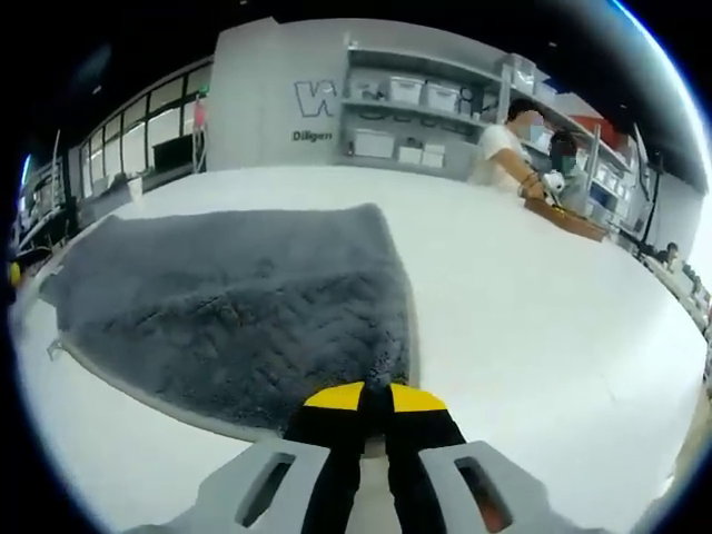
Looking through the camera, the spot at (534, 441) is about 87 mm away.
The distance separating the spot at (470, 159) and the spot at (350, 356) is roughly 1507 mm.
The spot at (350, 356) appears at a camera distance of 127 mm.
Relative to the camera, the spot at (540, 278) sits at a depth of 257 mm.
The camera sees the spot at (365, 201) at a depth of 447 mm.
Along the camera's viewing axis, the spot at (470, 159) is 1241 mm out.
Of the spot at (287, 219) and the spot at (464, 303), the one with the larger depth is the spot at (287, 219).
